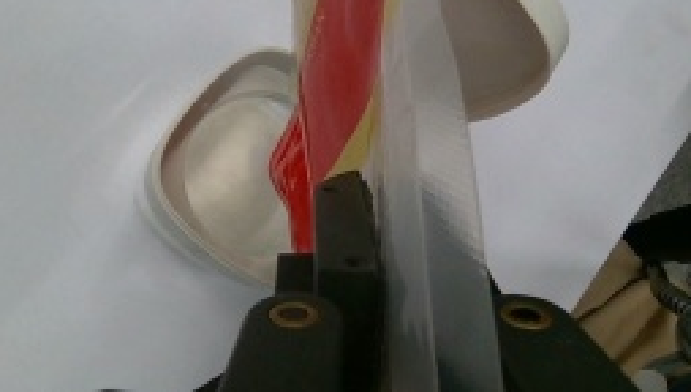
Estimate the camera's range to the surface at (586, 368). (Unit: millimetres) 67
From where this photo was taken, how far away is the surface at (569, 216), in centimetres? 37.6
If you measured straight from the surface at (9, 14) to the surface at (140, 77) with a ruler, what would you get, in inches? 2.5
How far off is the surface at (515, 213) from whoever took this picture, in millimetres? 361
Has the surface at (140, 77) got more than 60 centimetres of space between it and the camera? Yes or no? No.
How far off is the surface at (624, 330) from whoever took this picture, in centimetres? 42.1
